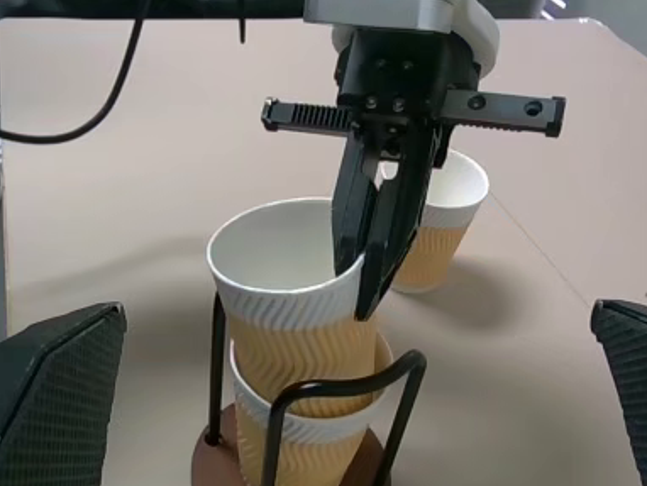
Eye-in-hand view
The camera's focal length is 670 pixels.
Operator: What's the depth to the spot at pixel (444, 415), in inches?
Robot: The camera is 15.1 in from the spot at pixel (444, 415).
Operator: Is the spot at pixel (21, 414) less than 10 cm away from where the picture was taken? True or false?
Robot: True
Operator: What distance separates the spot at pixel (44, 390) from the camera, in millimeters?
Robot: Maybe 72 mm.
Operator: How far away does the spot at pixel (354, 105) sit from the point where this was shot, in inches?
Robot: It's about 10.3 in away.
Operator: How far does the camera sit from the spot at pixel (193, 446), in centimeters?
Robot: 34.5 cm from the camera.
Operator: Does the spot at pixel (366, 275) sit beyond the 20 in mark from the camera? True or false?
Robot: False
